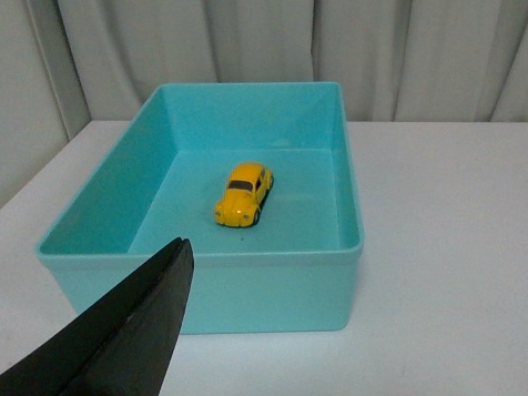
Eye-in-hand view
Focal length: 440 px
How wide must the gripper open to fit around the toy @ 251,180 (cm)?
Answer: Around 4.2 cm.
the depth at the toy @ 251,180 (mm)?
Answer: Around 485 mm.
